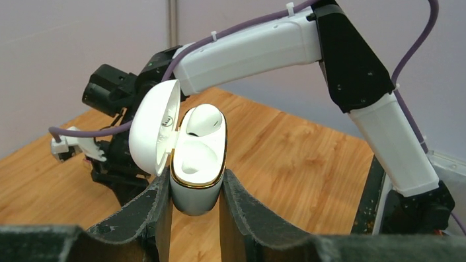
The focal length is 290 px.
Edge to edge, how wide is the earbud at 205,119 (m)? Leave out the unit.
0.014

Which sits closer to the camera, the white charging case or the earbud at 205,119, in this frame?
white charging case

What distance separates the white charging case at 158,140 from the earbud at 205,119 (m)? Leave out the unit.
0.030

